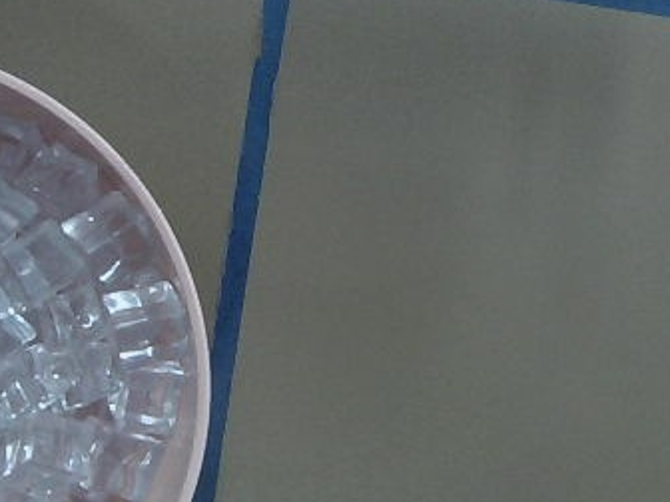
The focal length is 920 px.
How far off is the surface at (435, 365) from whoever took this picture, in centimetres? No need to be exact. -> 37 centimetres.
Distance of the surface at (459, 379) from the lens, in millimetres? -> 370 millimetres.
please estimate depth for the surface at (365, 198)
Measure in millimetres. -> 365 millimetres.
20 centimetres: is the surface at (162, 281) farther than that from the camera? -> Yes.
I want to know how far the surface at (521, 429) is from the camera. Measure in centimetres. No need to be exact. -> 37 centimetres.
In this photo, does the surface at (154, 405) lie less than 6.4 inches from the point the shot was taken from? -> No.
